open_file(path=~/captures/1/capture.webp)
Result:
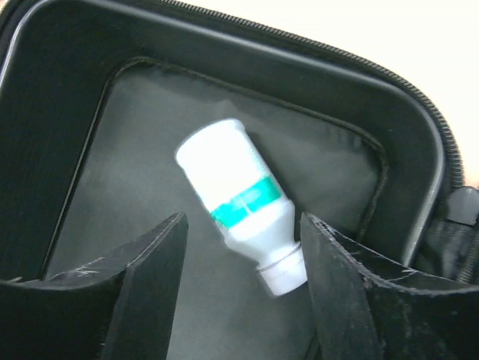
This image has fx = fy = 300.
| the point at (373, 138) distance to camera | 18.3cm |
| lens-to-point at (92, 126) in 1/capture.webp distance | 23.1cm |
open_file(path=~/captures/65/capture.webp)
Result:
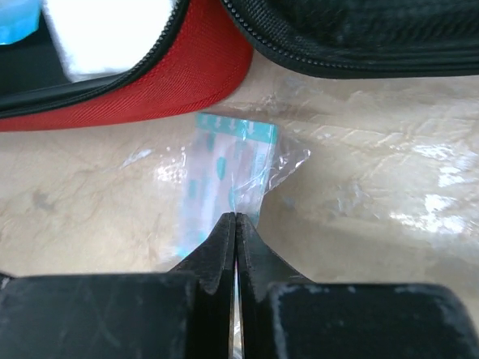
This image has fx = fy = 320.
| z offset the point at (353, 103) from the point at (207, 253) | 7.1cm |
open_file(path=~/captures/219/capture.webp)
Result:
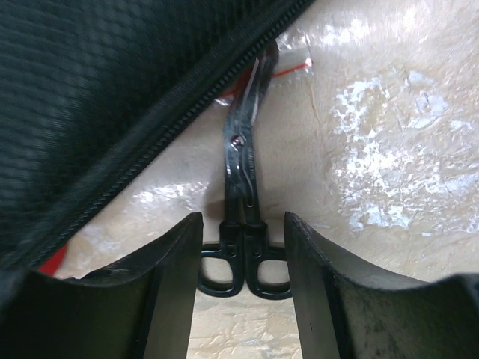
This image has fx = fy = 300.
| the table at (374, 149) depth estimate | 13.5cm |
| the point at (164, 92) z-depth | 8.8cm |
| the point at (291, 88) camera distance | 13.1cm |
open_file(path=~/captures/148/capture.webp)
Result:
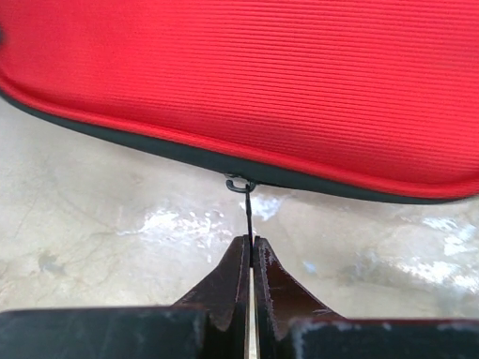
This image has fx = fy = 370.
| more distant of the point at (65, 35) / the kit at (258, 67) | the point at (65, 35) |
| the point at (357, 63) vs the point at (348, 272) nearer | the point at (357, 63) |
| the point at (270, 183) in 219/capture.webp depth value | 14.7cm |
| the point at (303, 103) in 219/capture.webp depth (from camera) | 13.2cm |
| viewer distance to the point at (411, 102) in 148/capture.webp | 11.2cm |
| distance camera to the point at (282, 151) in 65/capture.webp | 18.1cm |
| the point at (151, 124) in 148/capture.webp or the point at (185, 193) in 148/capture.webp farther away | the point at (185, 193) in 148/capture.webp |
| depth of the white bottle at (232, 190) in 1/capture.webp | 16.3cm |
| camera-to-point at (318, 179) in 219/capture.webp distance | 14.3cm |
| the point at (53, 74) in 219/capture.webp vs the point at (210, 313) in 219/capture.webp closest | the point at (53, 74) in 219/capture.webp |
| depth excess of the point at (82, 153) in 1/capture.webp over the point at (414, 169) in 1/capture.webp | 9.5cm |
